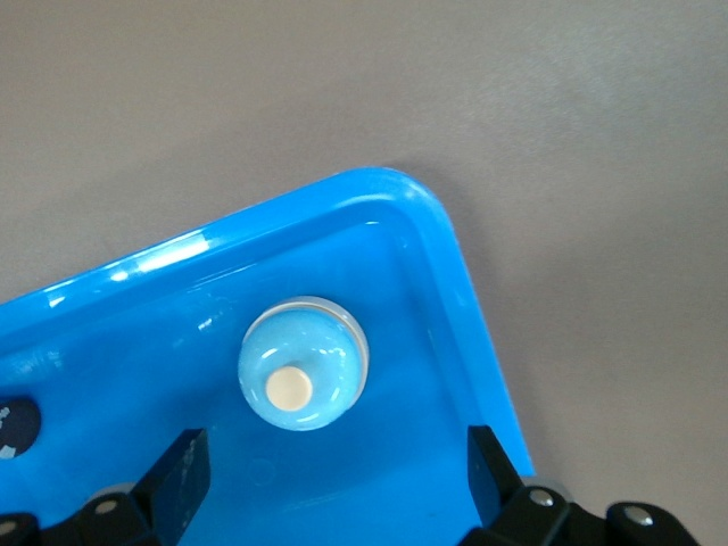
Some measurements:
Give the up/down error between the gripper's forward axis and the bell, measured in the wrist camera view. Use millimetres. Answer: up: 17 millimeters
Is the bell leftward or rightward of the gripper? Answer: left
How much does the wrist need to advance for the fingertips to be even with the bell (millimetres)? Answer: 29 millimeters
